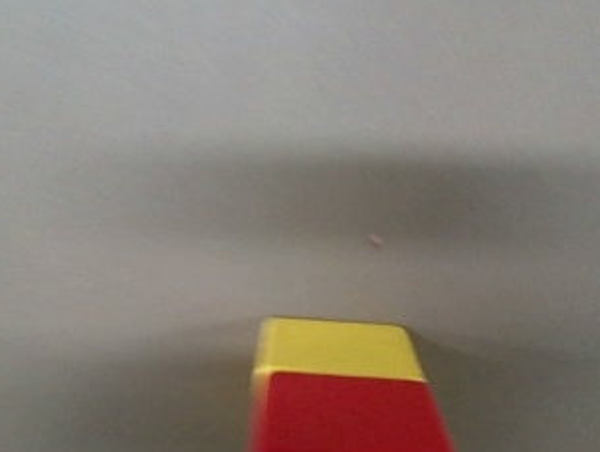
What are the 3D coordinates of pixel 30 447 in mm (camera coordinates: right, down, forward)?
(-101, 83, 290)

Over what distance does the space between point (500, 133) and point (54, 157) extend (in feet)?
0.505

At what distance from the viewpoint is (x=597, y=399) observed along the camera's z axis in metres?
0.283

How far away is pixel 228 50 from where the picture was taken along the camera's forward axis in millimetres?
257

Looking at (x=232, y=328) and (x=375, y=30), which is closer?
(x=375, y=30)

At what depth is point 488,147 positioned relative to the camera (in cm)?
26.3

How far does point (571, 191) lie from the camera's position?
0.873ft

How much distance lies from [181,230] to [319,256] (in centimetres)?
5.0

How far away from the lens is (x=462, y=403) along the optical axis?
284 millimetres

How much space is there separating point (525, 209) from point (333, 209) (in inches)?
2.64

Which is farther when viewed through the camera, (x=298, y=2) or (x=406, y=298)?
(x=406, y=298)

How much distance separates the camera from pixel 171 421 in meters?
0.287

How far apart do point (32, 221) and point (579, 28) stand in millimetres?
199

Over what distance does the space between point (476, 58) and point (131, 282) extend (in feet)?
0.469

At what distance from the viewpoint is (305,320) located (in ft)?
0.907

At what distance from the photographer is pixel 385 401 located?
0.706ft

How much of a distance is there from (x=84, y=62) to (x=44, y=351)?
0.348 ft

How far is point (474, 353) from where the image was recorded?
0.917 feet

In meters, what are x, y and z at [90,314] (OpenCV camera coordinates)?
(-0.076, 0.032, 0.278)

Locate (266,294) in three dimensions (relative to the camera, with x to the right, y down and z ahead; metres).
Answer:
(-0.012, 0.024, 0.276)
